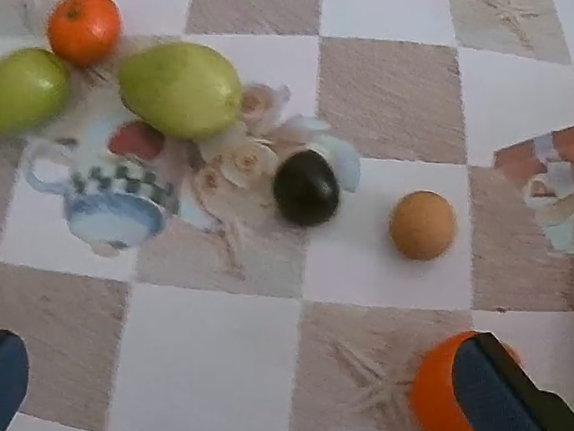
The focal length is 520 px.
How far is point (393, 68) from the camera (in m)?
0.226
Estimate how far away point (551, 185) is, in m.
0.195
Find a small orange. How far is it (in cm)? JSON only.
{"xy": [85, 22], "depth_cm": 22.7}
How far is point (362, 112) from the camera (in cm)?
22.0
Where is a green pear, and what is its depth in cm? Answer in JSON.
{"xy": [183, 90], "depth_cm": 19.8}
